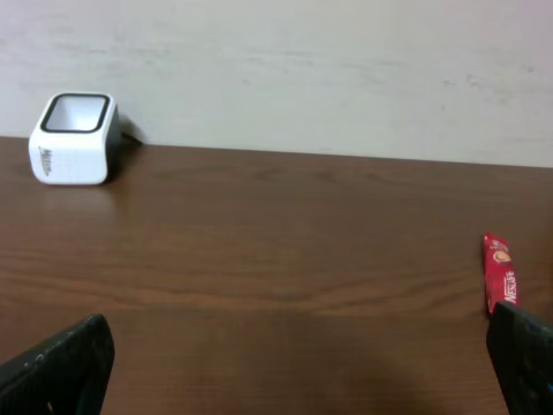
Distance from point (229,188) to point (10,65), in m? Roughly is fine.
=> 0.37 metres
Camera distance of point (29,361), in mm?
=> 70 millimetres
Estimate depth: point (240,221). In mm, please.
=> 436 millimetres
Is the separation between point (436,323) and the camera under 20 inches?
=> yes
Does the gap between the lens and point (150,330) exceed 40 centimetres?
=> no
